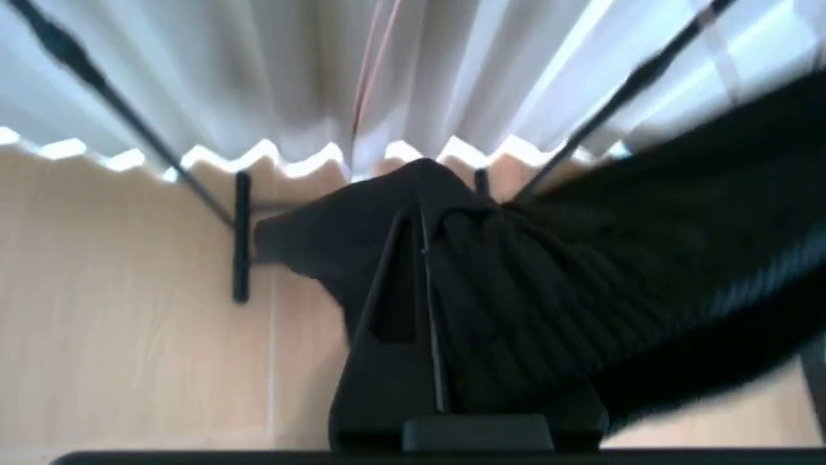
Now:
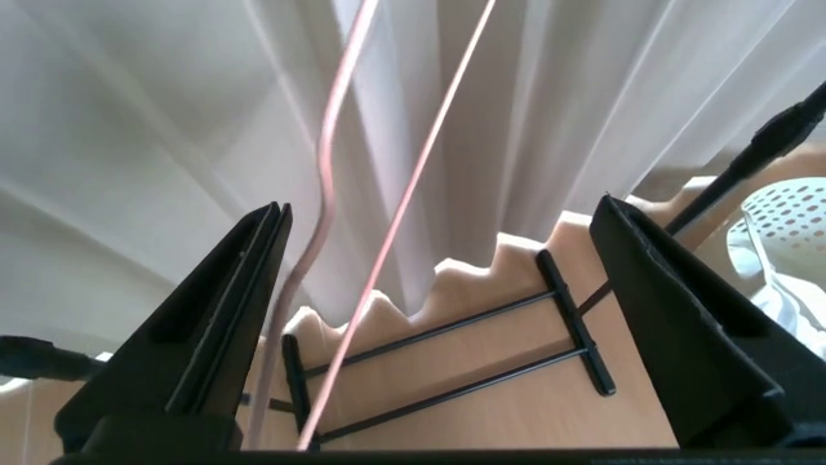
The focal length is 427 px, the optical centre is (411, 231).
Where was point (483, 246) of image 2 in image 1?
[433, 138]
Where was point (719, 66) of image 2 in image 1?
[659, 37]
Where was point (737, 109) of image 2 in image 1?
[668, 86]
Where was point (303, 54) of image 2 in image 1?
out of view
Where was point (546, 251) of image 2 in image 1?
[485, 171]
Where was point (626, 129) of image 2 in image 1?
[577, 73]
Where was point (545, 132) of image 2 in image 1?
[509, 48]
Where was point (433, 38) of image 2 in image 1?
out of view
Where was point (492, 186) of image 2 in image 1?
[452, 81]
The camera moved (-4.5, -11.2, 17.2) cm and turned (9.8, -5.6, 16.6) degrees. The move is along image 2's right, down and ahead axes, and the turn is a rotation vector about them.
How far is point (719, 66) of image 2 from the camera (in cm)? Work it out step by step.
In image 1: (659, 37)
Lens distortion: small
Corrected for the turn = (659, 37) rotated by (-9.8, 5.6, -16.6) degrees = (640, 45)
Shift in x = 640 − 719 = -79 px
Pixels from centre = 640 − 411 = 229 px
Depth = (focal length × move right − pixels from centre × move ahead) ÷ shift = (427 × (-4.5) − 229 × 17.2) ÷ (-79) = (-1921.5 − 3938.8) ÷ (-79) = -5860.3 ÷ (-79) = 74.2 cm
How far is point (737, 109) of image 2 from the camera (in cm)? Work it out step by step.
In image 1: (668, 86)
Lens distortion: small
Corrected for the turn = (668, 86) rotated by (-9.8, 5.6, -16.6) degrees = (668, 85)
Shift in x = 668 − 737 = -69 px
Pixels from centre = 668 − 411 = 257 px
Depth = (focal length × move right − pixels from centre × move ahead) ÷ shift = (427 × (-4.5) − 257 × 17.2) ÷ (-69) = (-1921.5 − 4420.4) ÷ (-69) = -6341.9 ÷ (-69) = 91.9 cm
